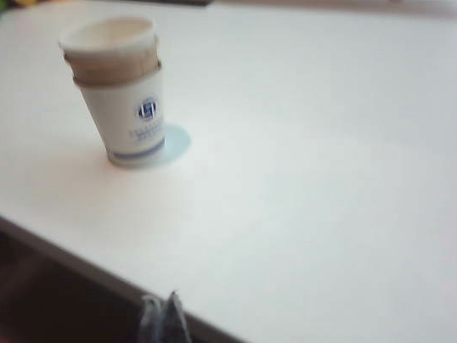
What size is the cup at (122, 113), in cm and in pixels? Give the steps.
Physical span ~ 12.5 cm
Endpoints: (104, 20), (132, 165)
Apparent span = sqrt((132 - 104)**2 + (165 - 20)**2) = 148 px
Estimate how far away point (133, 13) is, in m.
0.77
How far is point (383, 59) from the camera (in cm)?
48.8
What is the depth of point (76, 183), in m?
0.34
